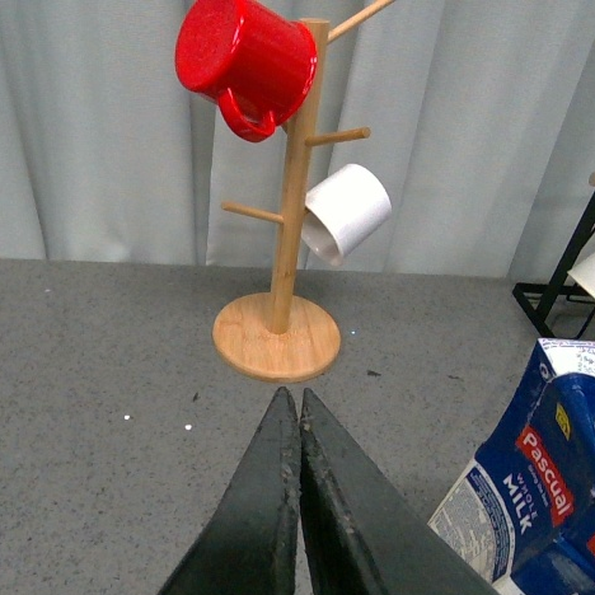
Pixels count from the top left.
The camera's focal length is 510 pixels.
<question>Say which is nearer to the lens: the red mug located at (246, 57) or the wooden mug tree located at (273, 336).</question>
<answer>The red mug, it seems.</answer>
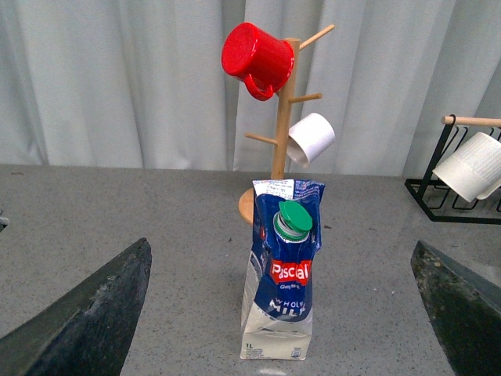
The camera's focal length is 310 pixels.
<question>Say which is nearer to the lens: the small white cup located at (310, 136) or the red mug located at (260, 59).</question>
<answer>The red mug, it seems.</answer>
